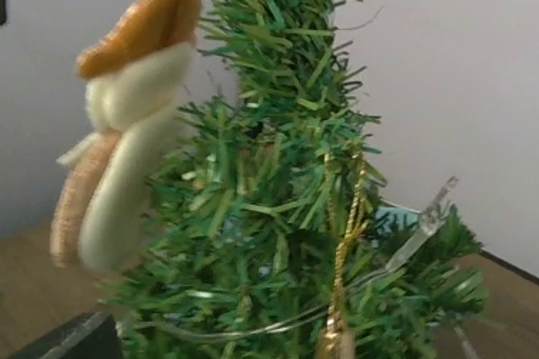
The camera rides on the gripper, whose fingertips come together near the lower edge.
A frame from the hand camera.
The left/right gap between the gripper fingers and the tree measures 35 millimetres to the left.
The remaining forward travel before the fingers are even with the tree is 72 millimetres.
